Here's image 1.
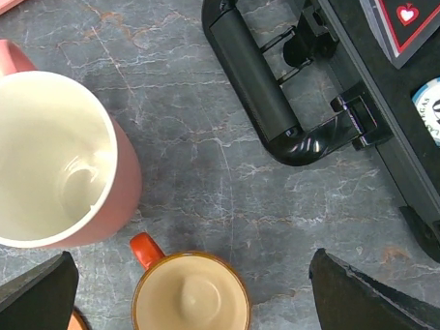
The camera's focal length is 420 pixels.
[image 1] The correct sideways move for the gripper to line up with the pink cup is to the left.
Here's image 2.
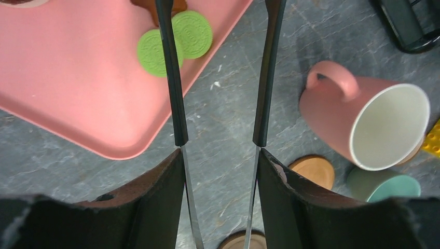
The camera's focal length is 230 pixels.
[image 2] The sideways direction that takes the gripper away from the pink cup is left.
